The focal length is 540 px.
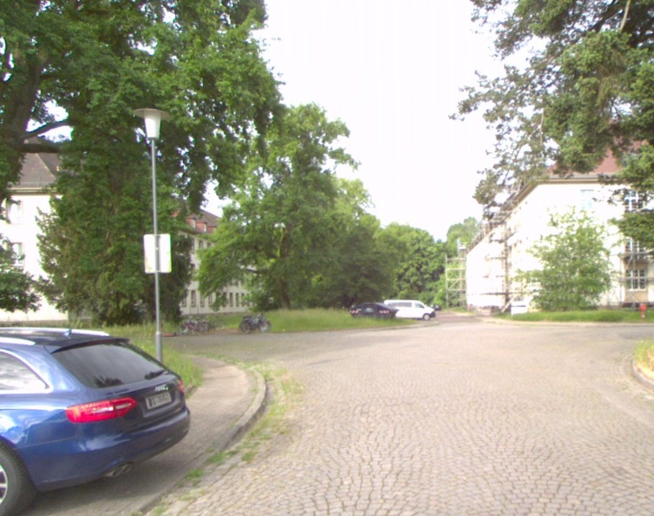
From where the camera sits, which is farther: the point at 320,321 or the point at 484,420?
the point at 320,321

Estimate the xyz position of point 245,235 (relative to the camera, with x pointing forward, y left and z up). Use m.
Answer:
(54.64, 6.99, 1.99)

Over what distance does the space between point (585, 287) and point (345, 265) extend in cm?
3611

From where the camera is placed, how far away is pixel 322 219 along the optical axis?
179 feet

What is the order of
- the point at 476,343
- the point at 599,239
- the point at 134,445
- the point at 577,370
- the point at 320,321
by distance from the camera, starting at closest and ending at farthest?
the point at 134,445 → the point at 577,370 → the point at 476,343 → the point at 320,321 → the point at 599,239

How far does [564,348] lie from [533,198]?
32983mm

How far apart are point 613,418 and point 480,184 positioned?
420 inches

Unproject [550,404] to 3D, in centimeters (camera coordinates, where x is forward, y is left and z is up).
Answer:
(798, -360, -233)

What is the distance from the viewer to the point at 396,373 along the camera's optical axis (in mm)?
12597

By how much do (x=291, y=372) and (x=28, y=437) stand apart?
33.2 ft

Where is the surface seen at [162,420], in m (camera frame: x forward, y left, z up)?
(5.38, 1.47, -1.54)

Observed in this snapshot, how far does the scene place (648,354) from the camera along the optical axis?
12417 mm

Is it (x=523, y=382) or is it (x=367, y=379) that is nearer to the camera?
(x=523, y=382)

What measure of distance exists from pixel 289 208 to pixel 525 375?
42890mm

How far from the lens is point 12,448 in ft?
14.6

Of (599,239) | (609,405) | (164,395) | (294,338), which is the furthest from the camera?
(599,239)

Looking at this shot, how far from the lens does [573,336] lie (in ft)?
73.1

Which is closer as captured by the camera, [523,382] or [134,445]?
[134,445]

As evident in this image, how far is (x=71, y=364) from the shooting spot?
5.07 m

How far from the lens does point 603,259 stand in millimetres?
35879

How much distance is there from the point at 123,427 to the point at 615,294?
4634cm

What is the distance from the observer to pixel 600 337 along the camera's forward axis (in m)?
21.2

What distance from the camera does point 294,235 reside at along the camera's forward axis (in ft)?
172
